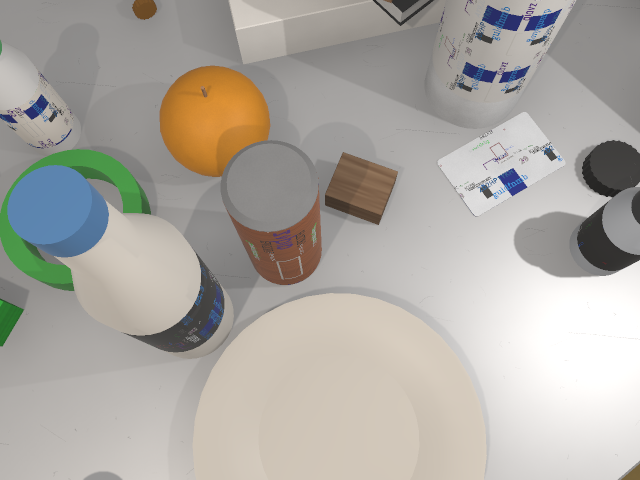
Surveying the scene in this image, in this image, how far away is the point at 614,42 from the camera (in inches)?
19.50

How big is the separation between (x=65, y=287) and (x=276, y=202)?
0.668ft

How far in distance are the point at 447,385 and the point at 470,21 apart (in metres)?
0.235

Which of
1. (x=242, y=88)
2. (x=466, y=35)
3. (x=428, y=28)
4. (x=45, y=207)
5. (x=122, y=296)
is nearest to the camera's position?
(x=45, y=207)

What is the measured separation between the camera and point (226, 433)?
39.7cm

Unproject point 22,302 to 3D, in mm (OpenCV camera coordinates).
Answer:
(-218, 46, 438)

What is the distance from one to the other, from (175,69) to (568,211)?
332mm

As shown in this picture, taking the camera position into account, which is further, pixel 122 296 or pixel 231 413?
pixel 231 413

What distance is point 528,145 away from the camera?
1.535 feet

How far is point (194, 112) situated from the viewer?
401 millimetres

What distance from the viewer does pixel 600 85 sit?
484 millimetres

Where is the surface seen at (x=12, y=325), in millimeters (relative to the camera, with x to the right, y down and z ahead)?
(-221, 61, 430)

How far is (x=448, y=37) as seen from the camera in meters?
0.401

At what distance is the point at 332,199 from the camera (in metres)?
0.438

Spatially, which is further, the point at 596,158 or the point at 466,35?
the point at 596,158

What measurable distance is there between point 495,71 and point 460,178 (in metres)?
0.091

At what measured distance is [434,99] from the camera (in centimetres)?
46.8
